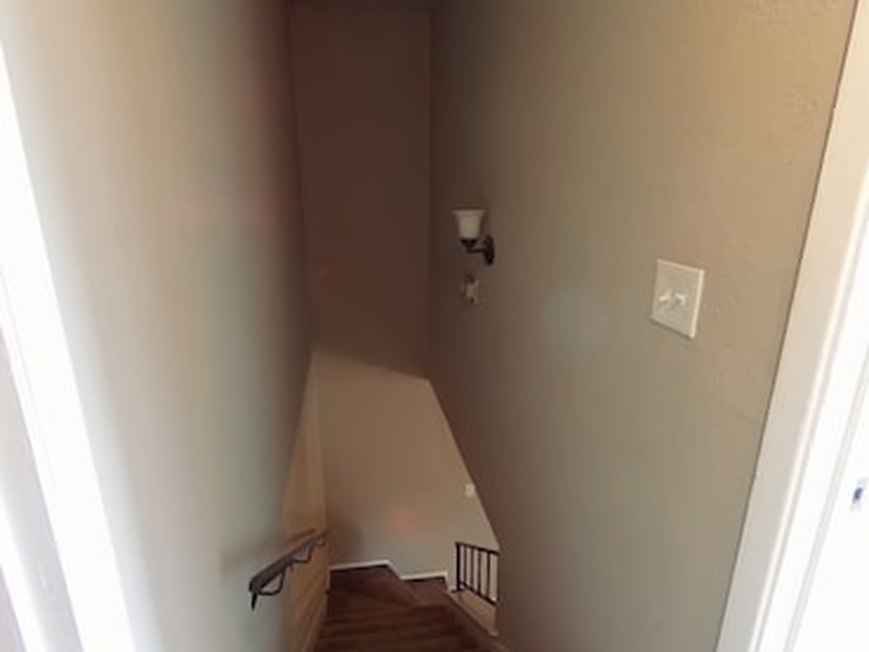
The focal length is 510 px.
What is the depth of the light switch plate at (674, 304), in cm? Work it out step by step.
Edges: (682, 264), (672, 331)
Actual span: about 12.6 cm
Span in the image = sqrt((682 - 672)^2 + (331 - 264)^2) = 68 px
Depth = focal length * actual span / span in the image = 510 * 12.6 / 68 = 94.5 cm
